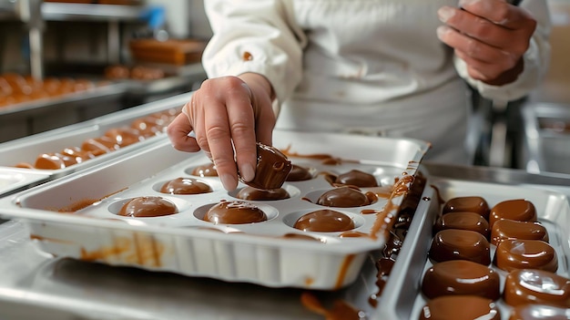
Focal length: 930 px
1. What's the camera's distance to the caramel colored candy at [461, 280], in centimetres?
63.8
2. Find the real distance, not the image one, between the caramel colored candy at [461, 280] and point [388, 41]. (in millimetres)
379
